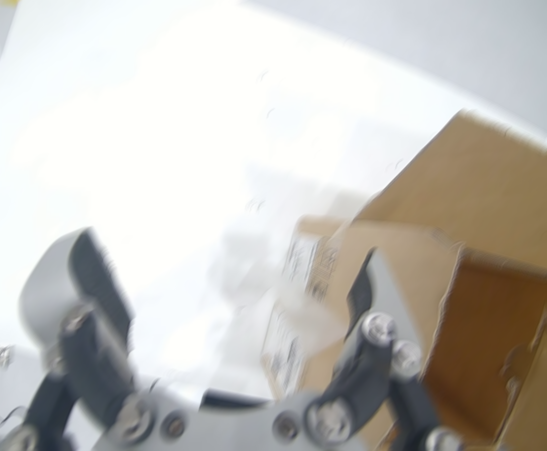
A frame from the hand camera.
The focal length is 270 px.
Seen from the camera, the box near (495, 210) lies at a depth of 10 inches.
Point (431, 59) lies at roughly 47 inches from the camera.
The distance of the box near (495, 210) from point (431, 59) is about 49 inches.
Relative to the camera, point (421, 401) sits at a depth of 3 inches.
